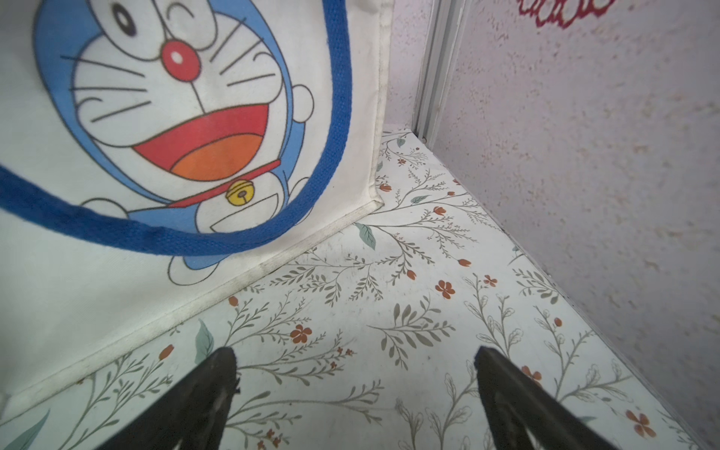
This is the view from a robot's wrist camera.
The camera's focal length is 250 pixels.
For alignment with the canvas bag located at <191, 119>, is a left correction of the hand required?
Yes
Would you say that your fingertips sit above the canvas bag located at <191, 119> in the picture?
No.
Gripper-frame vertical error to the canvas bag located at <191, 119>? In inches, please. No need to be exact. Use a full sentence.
The tool-frame vertical offset from the gripper line to the canvas bag located at <191, 119> comes out to 3 inches up.
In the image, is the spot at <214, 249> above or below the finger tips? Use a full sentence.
The spot at <214, 249> appears above the finger tips in the image.
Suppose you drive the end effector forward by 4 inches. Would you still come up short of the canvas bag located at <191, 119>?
No
